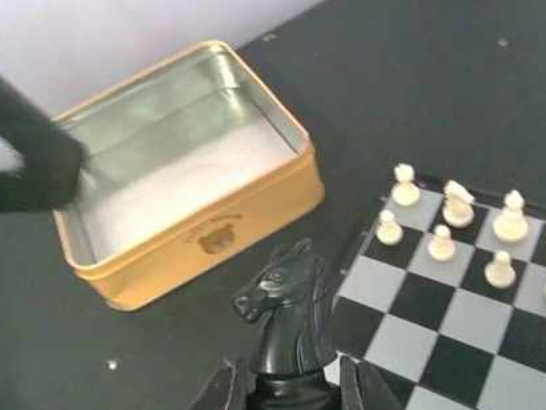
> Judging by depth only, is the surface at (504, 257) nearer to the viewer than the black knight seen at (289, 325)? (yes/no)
No.
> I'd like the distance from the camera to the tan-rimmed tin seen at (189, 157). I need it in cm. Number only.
45.8
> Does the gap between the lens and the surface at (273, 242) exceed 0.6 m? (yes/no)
No.
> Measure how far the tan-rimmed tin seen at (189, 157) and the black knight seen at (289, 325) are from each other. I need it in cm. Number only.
38.5
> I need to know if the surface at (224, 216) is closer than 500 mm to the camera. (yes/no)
Yes.
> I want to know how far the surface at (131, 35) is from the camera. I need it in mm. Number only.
559
